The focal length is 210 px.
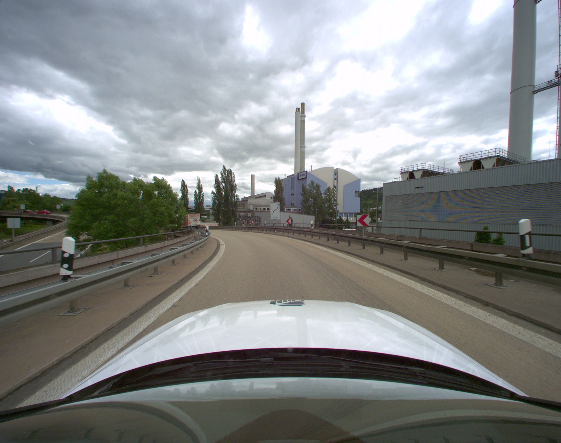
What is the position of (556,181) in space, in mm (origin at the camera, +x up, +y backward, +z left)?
(4482, -24360, -31532)

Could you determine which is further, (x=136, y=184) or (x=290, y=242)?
(x=136, y=184)

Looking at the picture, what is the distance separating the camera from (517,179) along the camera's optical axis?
27.1 m

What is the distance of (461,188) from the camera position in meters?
32.4

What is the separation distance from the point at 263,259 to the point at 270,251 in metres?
2.30

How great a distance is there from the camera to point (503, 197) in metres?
28.3

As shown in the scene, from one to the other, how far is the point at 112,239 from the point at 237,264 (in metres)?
12.7

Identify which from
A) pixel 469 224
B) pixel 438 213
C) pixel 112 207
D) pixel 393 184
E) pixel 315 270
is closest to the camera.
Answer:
pixel 315 270

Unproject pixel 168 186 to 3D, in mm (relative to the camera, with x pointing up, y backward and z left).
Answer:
(2826, -18037, 9958)

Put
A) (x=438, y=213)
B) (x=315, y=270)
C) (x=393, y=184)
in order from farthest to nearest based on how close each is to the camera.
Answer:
(x=393, y=184)
(x=438, y=213)
(x=315, y=270)

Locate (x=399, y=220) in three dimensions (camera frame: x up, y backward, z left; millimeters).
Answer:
(-78, -41517, -22690)

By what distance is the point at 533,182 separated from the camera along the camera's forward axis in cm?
2594

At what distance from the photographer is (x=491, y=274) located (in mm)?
4794

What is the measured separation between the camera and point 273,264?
24.6ft

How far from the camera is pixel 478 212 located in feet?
101

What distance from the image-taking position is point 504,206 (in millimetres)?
28251

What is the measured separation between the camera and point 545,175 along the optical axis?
82.2 ft

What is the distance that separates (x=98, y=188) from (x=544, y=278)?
2163cm

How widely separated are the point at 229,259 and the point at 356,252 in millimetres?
5375

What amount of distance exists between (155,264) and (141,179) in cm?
1661

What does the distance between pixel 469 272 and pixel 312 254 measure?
5.20 metres

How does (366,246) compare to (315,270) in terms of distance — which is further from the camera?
(366,246)

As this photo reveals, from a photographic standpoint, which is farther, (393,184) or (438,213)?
(393,184)
